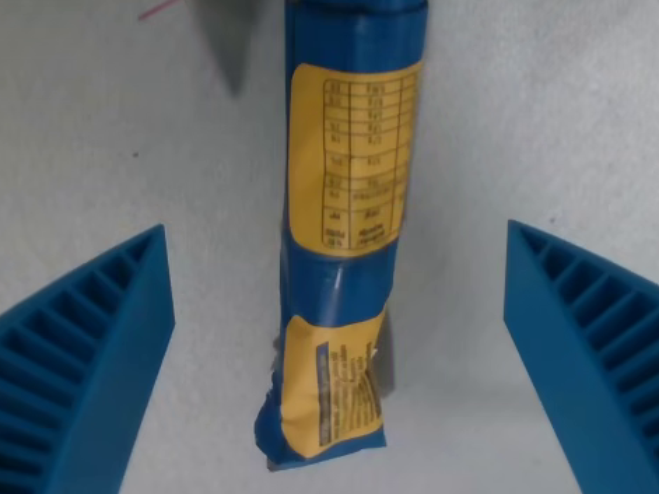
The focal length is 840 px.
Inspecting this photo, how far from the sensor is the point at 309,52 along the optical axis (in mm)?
201

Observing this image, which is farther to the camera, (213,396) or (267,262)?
(213,396)

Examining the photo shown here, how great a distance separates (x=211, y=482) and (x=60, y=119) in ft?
0.449

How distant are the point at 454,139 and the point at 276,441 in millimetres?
104

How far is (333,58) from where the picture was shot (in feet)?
0.649

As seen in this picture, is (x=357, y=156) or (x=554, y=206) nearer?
(x=357, y=156)

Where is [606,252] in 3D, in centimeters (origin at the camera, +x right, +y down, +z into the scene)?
(8.5, 0.2, 26.0)

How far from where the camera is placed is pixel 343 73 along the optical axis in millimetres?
198

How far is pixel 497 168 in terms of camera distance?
0.247m

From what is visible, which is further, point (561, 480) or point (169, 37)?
point (561, 480)

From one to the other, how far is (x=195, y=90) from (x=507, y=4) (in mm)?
88

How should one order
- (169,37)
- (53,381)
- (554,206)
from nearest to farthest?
(53,381) → (169,37) → (554,206)

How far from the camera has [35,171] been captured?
24.5 cm

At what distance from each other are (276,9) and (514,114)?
0.073 metres

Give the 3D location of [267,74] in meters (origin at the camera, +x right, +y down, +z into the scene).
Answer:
(-0.017, -0.048, 0.233)

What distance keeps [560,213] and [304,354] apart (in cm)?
8.8

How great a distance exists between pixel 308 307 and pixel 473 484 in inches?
4.54

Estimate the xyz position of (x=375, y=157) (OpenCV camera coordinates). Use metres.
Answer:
(0.011, -0.022, 0.207)

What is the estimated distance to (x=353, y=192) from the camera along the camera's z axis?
21.0 centimetres

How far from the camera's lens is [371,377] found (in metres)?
0.247

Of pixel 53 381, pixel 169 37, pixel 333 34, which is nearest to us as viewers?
pixel 53 381

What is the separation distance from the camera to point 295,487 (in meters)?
0.301

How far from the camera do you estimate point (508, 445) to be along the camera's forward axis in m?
0.294
